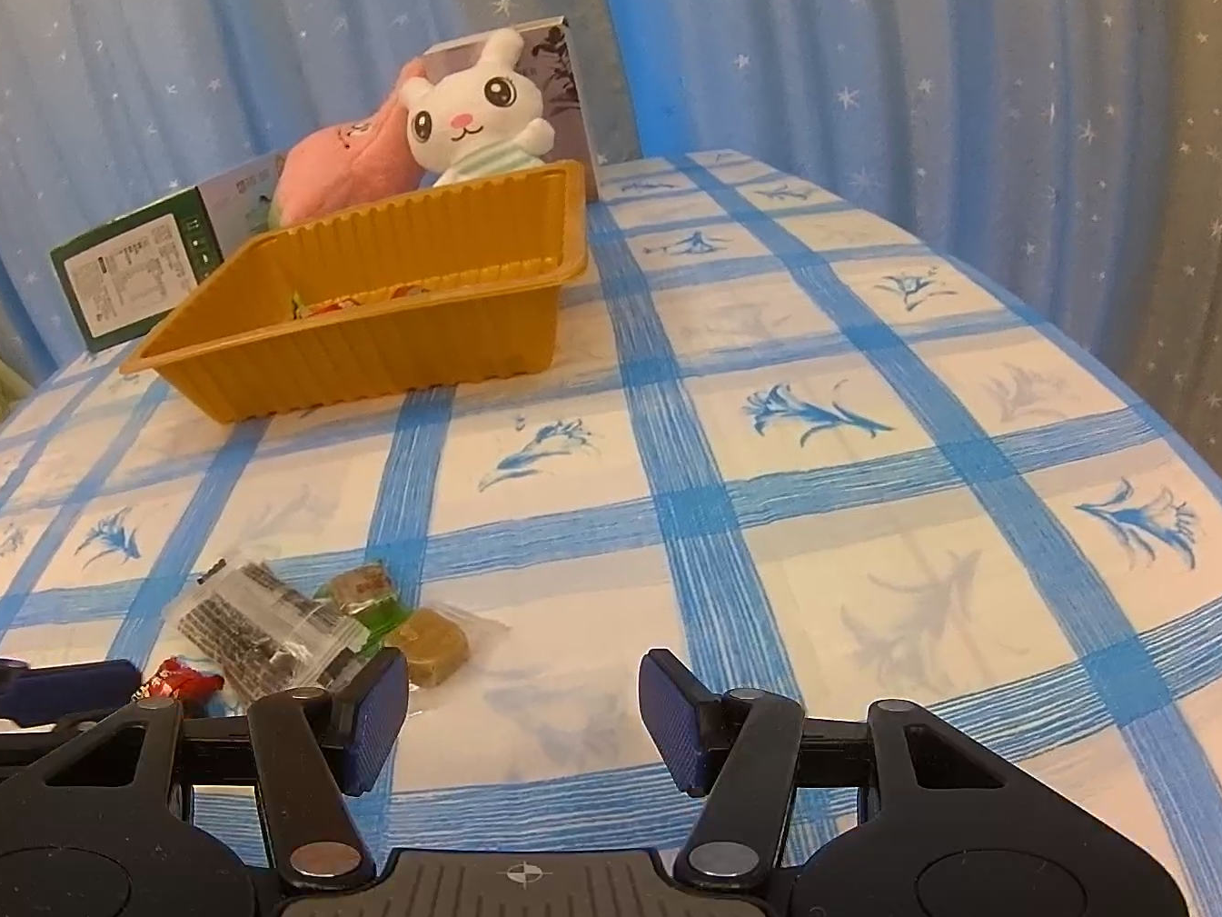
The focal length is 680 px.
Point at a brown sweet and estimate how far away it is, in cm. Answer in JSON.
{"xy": [432, 644], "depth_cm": 21.0}
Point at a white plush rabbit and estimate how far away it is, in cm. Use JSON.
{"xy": [477, 124], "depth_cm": 50.9}
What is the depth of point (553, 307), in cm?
32.7
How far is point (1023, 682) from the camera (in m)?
0.15
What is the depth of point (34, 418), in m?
0.52
